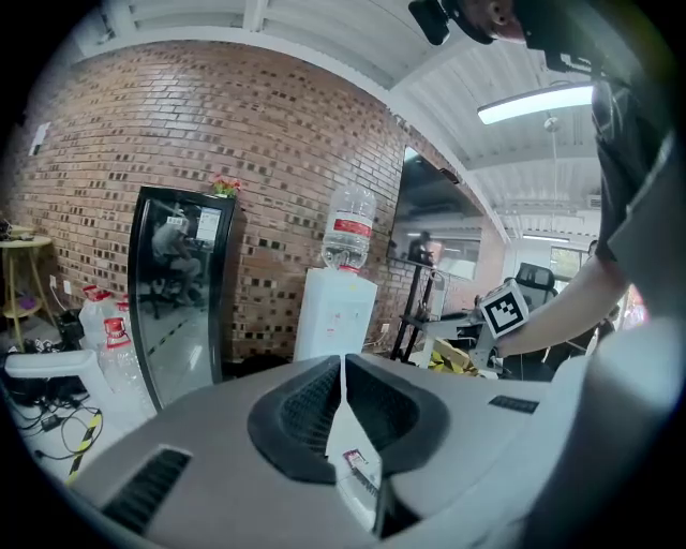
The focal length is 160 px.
The distance between the lens and the surface at <303, 310> is 92.9 centimetres.
Out of the surface at <460, 141> and the surface at <354, 167>, closest to the camera is the surface at <354, 167>.
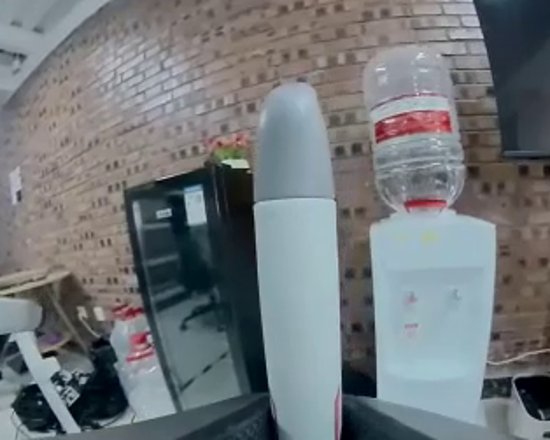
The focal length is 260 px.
The distance between the lens and the surface at <177, 111> is 131.1 centimetres.
Out of the surface at <444, 32> and the surface at <416, 141>, closest to the camera is the surface at <416, 141>.
